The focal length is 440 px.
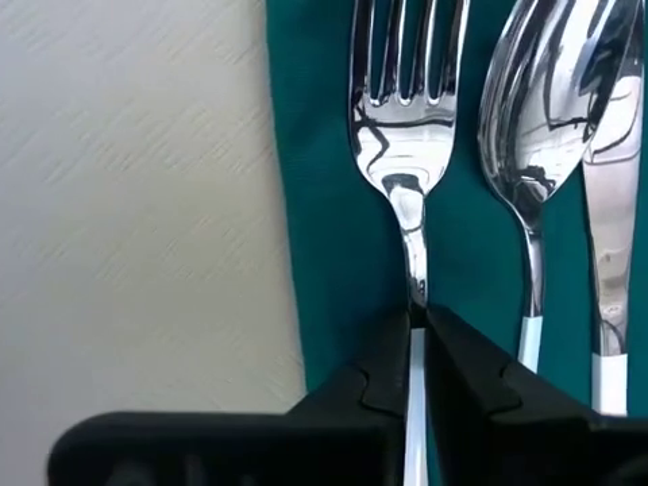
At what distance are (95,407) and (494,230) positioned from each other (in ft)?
0.316

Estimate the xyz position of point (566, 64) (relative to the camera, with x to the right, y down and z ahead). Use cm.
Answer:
(5.5, -4.1, 9.6)

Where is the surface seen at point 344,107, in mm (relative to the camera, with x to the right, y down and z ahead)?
(5, -29, 93)

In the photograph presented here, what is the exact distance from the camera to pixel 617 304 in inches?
4.54

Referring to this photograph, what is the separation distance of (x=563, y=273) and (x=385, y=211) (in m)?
0.053

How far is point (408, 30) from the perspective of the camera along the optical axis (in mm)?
92

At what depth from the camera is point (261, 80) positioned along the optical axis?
97 millimetres

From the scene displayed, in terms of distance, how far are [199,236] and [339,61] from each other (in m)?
0.048

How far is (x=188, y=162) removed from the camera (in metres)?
0.094

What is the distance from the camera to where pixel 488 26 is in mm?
95

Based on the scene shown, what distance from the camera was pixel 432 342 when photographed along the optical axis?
0.258ft

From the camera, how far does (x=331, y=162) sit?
0.094 metres

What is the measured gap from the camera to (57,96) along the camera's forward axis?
3.36 inches

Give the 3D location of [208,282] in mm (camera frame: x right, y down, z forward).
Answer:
(-25, 9, 97)

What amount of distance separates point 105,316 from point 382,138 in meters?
0.068

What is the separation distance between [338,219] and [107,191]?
0.047 metres

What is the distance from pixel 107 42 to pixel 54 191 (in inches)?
1.19

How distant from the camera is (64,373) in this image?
0.295ft
